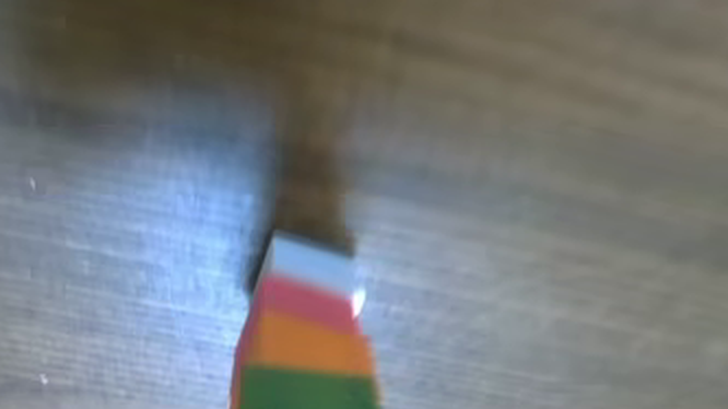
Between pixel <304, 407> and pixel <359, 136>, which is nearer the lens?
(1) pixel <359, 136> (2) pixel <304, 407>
(2)

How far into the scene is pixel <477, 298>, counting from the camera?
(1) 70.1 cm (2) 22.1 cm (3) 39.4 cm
(2)

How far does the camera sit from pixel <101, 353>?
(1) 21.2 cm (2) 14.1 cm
(1)

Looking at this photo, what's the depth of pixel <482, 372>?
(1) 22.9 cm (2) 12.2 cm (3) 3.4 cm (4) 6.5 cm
(1)

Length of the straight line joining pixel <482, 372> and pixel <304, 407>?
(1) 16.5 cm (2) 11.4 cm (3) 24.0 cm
(2)

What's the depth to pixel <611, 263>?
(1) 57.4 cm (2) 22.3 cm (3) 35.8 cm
(2)

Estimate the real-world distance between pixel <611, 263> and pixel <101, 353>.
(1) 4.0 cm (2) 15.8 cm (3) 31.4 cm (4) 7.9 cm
(2)

